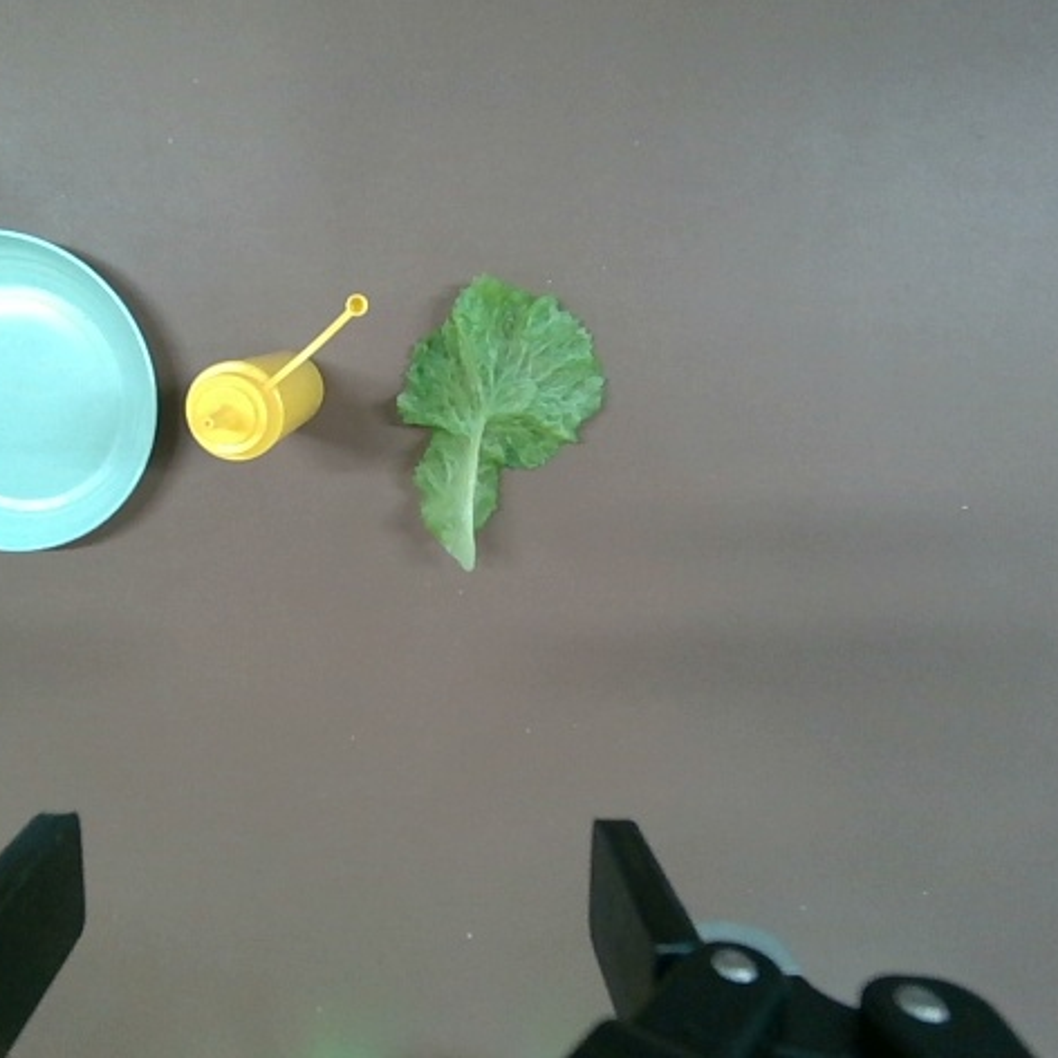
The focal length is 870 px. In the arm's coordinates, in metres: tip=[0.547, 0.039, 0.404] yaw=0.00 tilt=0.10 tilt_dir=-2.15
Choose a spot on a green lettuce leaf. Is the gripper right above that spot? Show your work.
Green lettuce leaf: at (503, 384)
Going straight down, the gripper lands at: (414, 489)
Offset right in the image ≈ 0.054 m
Offset up in the image ≈ 0.068 m
Image right, in the arm's axes = (cos(yaw), sin(yaw)) = (cos(0.00), sin(0.00)) = (1.000, 0.000)
Image up, in the arm's axes = (-sin(yaw), cos(yaw)) = (0.000, 1.000)
Move = offset right × image right + offset up × image up = 0.054 × (1.000, 0.000) + 0.068 × (0.000, 1.000) = (0.054, 0.068) m
New position = tip + move = (0.547, 0.039) + (0.054, 0.068) = (0.601, 0.107) m
Distance to move = √(0.054² + 0.068²) = 0.087 m
Lined up (within 0.02 m)? 0.087 ≥ 0.02, so no
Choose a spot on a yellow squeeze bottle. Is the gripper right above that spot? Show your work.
Yellow squeeze bottle: at (249, 402)
Going straight down, the gripper lands at: (414, 489)
Offset right in the image ≈ -0.070 m
Offset up in the image ≈ 0.067 m
Image right, in the arm's axes = (cos(yaw), sin(yaw)) = (cos(0.00), sin(0.00)) = (1.000, 0.000)
Image up, in the arm's axes = (-sin(yaw), cos(yaw)) = (0.000, 1.000)
Move = offset right × image right + offset up × image up = -0.070 × (1.000, 0.000) + 0.067 × (0.000, 1.000) = (-0.070, 0.067) m
New position = tip + move = (0.547, 0.039) + (-0.070, 0.067) = (0.477, 0.106) m
Distance to move = √((-0.070)² + 0.067²) = 0.097 m
Lined up (within 0.02 m)? 0.097 ≥ 0.02, so no
